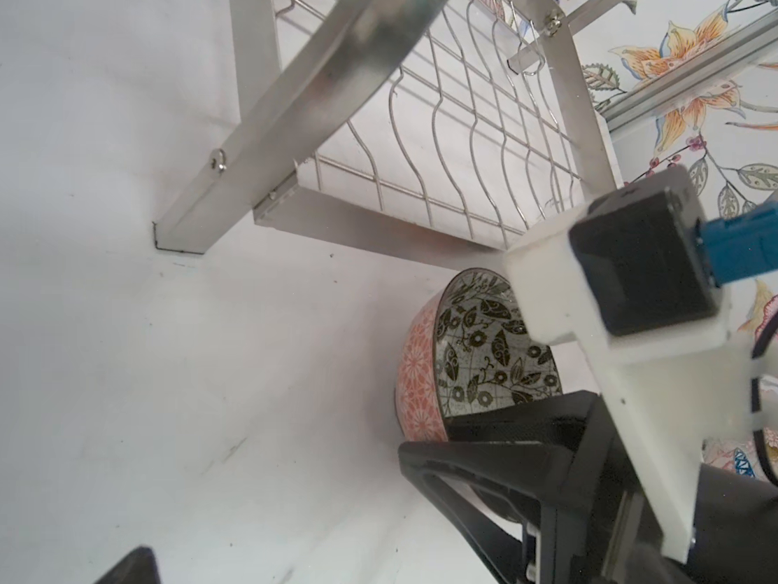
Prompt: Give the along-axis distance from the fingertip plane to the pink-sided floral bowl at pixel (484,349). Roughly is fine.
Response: Approx. 15 cm.

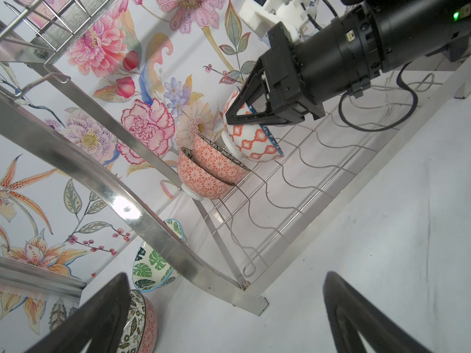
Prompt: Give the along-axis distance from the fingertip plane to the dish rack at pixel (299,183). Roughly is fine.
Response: Approx. 23 cm.

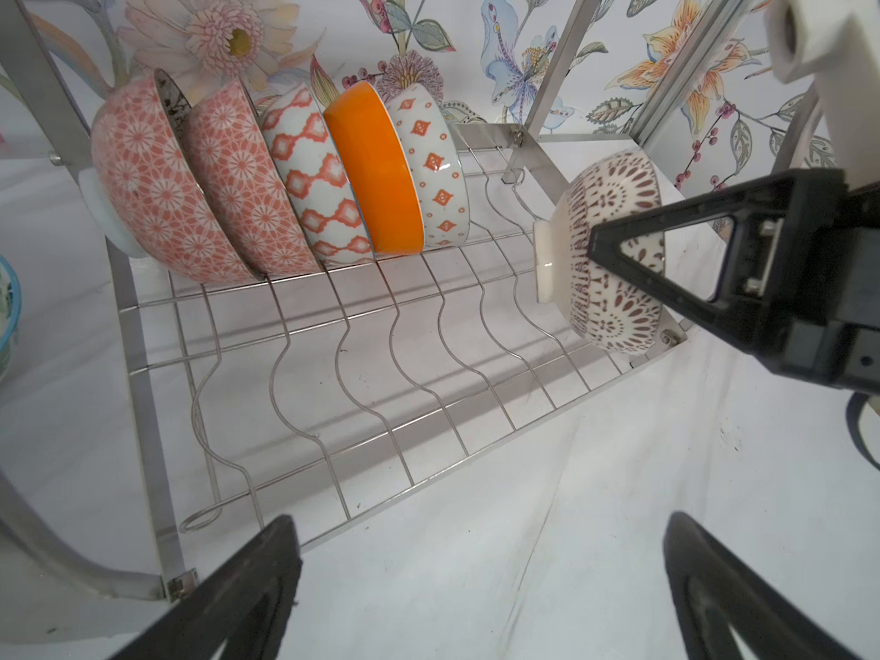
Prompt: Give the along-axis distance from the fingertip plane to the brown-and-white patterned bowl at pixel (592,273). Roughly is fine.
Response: Approx. 10 cm.

